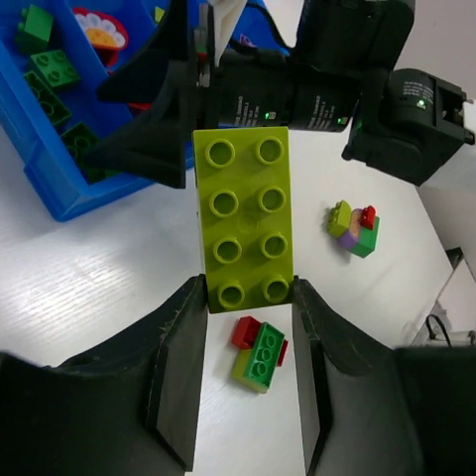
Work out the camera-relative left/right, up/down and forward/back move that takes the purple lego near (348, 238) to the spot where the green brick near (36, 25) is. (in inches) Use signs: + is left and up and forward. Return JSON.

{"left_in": 12.9, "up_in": 7.5, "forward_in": -9.4}

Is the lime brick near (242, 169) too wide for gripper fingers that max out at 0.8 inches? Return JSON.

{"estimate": true}

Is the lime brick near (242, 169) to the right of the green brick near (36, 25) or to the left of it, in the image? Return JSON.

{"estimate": "right"}

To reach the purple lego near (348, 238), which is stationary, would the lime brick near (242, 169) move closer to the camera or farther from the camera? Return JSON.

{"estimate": "farther"}

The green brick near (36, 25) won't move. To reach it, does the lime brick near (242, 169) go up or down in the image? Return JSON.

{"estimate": "up"}

